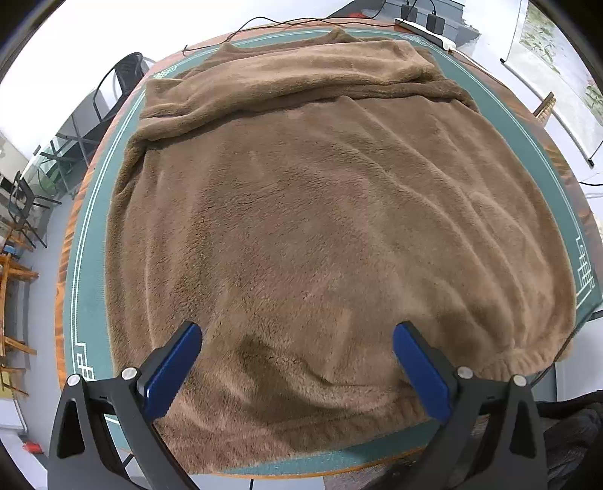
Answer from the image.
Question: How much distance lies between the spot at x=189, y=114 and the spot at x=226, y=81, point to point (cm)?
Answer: 6.3

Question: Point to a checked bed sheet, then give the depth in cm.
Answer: not in this picture

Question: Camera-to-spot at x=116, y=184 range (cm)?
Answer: 20.6

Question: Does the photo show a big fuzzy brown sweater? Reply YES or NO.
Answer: YES

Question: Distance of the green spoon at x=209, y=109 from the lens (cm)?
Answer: no green spoon in view

